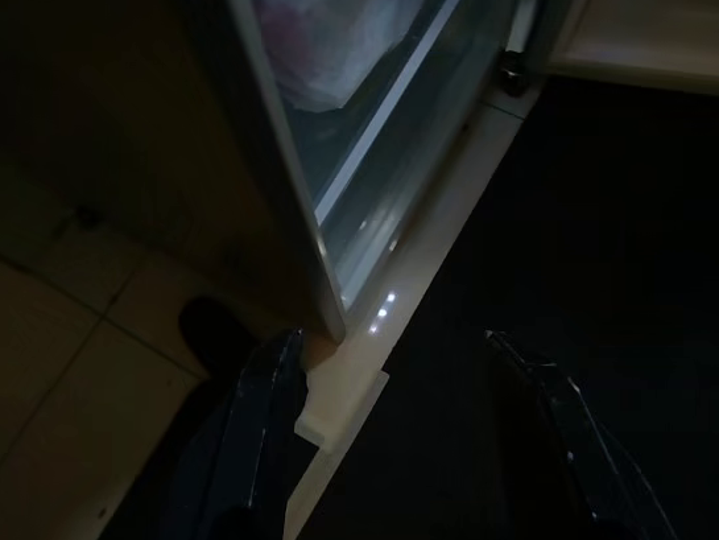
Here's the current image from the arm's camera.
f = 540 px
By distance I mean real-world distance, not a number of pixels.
* **Euclidean distance the point at <388, 316> to the point at <339, 338>:** 3 inches
* **camera proximity the point at <418, 19> vs the point at <339, 338>:** The point at <418, 19>
* **distant one of the point at <388, 316>, the point at <281, 200>:** The point at <388, 316>
* **distance the point at <418, 19> to the point at <281, 200>:** 13 inches
* **the point at <81, 378> depth estimate:** 32 inches
